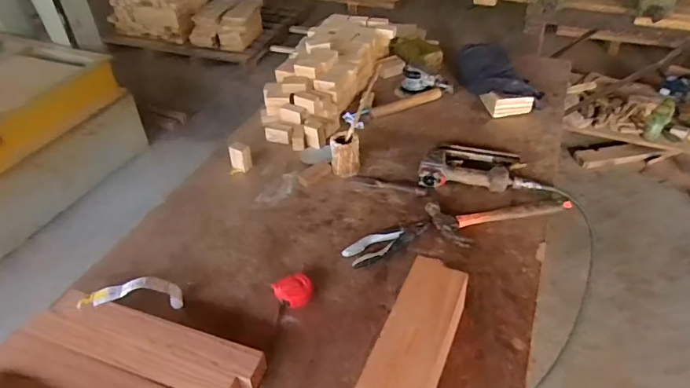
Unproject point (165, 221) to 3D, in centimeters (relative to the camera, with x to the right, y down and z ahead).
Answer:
(-38.2, 5.8, 101.2)

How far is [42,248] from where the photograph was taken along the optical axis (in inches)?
72.65

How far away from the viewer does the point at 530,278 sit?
88.3 centimetres

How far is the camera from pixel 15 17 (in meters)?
2.341

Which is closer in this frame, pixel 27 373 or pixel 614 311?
pixel 27 373

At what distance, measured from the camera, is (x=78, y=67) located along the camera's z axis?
2.023 meters

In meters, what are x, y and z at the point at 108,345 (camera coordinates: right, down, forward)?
(-0.376, 0.241, 0.758)

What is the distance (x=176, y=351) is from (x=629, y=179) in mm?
2150

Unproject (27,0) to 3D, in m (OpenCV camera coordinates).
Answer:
(-1.500, -0.916, 2.251)

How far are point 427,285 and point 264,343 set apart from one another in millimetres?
298

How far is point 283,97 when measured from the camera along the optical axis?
4.146 feet

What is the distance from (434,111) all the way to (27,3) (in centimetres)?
212.5

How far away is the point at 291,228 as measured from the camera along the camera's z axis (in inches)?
40.10

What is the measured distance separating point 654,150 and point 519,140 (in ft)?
4.050

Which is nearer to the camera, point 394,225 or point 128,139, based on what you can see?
point 394,225

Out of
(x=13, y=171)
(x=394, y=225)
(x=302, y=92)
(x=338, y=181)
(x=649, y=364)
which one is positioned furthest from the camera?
(x=13, y=171)

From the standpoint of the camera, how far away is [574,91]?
2.256 metres

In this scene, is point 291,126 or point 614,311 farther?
point 614,311

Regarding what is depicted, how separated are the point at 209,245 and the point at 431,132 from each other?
636 millimetres

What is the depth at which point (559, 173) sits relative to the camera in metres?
2.264

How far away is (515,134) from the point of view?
4.181 ft

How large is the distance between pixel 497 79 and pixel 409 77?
0.246 m

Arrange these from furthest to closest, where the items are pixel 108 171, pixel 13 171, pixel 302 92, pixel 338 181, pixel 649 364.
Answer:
pixel 108 171 → pixel 13 171 → pixel 649 364 → pixel 302 92 → pixel 338 181
